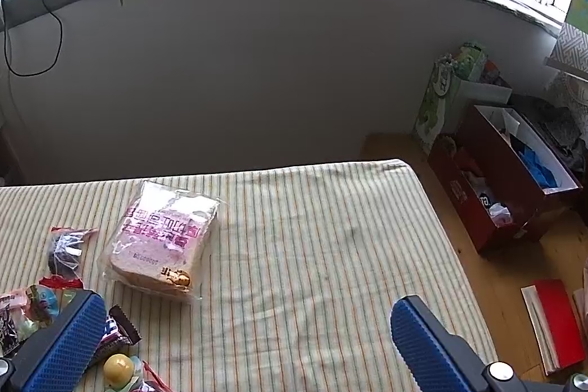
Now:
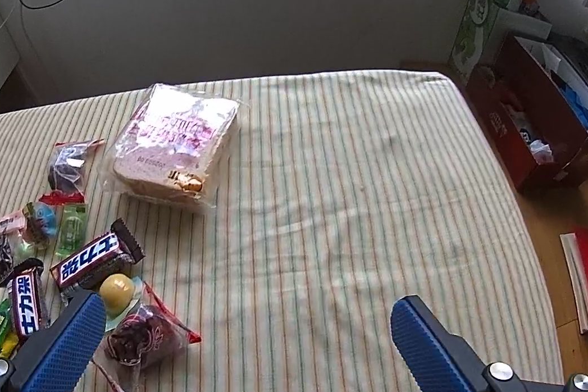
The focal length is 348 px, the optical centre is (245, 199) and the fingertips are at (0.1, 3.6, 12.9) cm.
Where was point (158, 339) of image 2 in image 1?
out of view
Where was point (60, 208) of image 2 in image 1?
[61, 292]
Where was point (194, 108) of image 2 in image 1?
[179, 206]
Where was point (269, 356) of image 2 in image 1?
out of view
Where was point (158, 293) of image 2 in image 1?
[154, 370]
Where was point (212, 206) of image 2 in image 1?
[198, 298]
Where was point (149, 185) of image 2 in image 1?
[143, 277]
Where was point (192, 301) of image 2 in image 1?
[184, 377]
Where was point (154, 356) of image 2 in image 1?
out of view
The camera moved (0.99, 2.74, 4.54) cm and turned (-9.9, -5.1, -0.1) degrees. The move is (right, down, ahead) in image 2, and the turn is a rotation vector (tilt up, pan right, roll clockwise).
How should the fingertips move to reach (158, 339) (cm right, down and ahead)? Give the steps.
In image 1: out of view, so can't triangulate
Estimated depth ≈ 19.0 cm
Right of the camera ≈ -5.2 cm
Down from the camera ≈ 8.3 cm
Offset = (right, down, depth) - fingertips = (-5.2, 8.3, 19.0) - (0.1, 3.6, 12.9) = (-5.3, 4.7, 6.1) cm
Between the fingers? no
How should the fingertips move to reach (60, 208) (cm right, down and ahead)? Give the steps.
In image 1: (61, 292)
Lens distortion: too large to triangulate
Estimated depth ≈ 26.4 cm
Right of the camera ≈ -15.6 cm
Down from the camera ≈ 0.8 cm
Offset = (right, down, depth) - fingertips = (-15.6, 0.8, 26.4) - (0.1, 3.6, 12.9) = (-15.7, -2.8, 13.5) cm
Between the fingers? no
